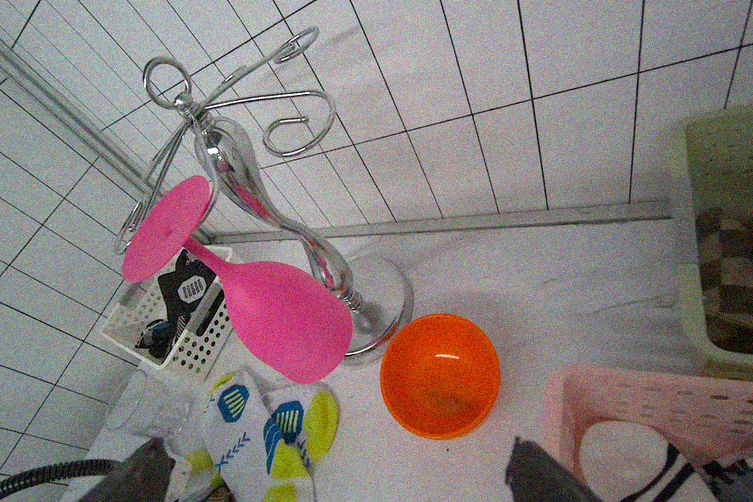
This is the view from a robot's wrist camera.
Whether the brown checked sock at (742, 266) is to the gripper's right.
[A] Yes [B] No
A
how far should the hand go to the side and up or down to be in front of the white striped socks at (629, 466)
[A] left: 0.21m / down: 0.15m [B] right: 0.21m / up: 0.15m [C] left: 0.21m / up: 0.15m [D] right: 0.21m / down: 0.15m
D
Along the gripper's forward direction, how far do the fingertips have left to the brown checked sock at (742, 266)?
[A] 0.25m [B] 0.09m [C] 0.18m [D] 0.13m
C
